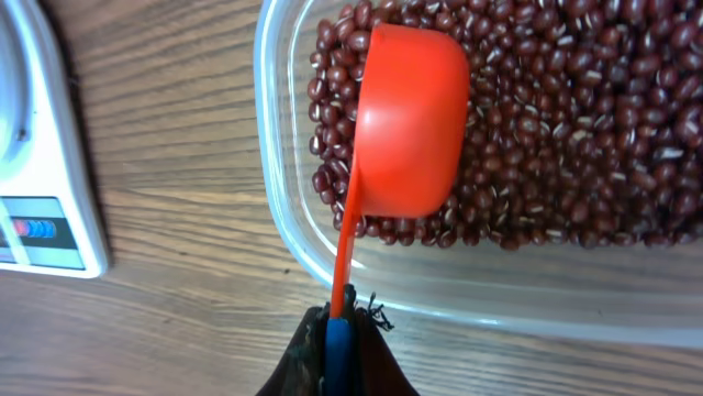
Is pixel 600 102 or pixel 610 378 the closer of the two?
pixel 600 102

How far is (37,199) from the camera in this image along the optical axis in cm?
23.8

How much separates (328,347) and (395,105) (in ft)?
0.196

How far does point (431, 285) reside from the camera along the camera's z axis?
7.17 inches

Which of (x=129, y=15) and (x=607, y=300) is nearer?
(x=607, y=300)

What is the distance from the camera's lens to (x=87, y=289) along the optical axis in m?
0.274

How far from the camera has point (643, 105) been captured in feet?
0.366

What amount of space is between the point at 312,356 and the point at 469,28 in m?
0.112

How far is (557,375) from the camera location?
17.2 centimetres

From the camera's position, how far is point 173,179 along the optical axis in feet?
0.735

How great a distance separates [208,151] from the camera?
21.1cm

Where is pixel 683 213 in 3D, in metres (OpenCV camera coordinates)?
(0.103, 0.005, 0.109)

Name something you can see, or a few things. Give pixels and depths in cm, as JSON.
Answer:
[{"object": "scoop", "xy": [412, 121], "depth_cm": 9.2}, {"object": "scale", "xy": [49, 165], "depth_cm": 22.6}]

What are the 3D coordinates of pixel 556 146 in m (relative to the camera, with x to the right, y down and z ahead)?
(0.071, -0.017, 0.121)

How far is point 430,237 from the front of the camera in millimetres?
136

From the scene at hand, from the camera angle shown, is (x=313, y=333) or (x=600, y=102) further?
(x=600, y=102)

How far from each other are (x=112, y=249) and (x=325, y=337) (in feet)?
0.803

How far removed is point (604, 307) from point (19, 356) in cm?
46.0
